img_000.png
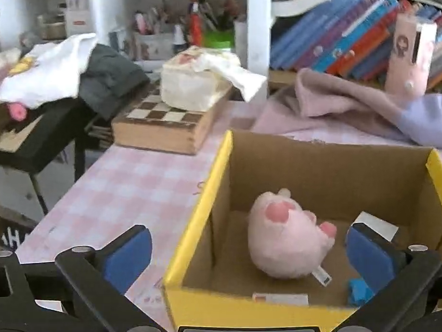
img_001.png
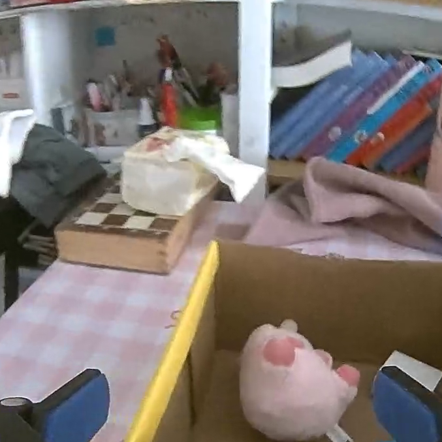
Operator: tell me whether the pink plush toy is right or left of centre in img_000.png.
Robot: right
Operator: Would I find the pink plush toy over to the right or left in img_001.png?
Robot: right
